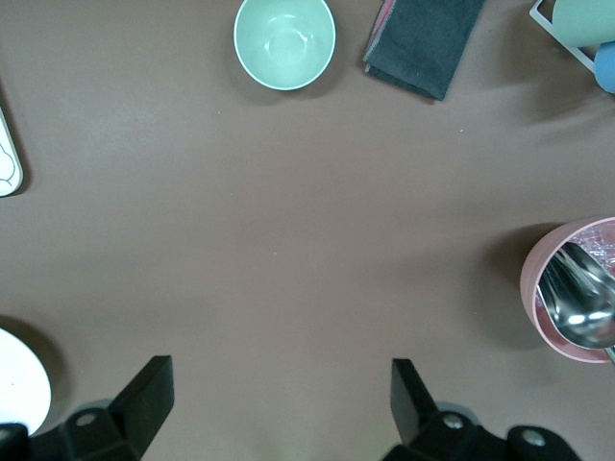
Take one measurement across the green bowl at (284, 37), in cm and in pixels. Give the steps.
True size: about 11.9 cm
Opposite edges: (234, 45), (333, 45)
Size in the image = 333 - 234 = 99 px
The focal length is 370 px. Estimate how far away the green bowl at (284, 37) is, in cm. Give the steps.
Depth = focal length * true size / size in the image = 370 * 11.9 / 99 = 44.5 cm
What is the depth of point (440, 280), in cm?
56.1
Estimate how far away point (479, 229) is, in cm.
54.3
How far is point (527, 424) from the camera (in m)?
0.616
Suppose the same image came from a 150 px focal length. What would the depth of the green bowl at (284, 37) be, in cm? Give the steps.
Depth = focal length * true size / size in the image = 150 * 11.9 / 99 = 18.0 cm
